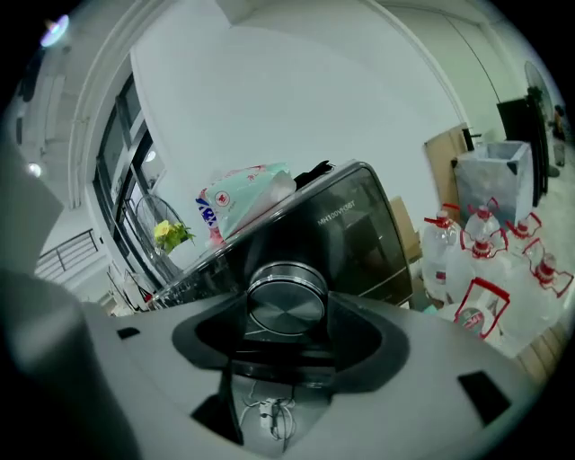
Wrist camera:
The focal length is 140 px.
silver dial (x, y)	286,296
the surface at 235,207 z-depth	20.2 cm
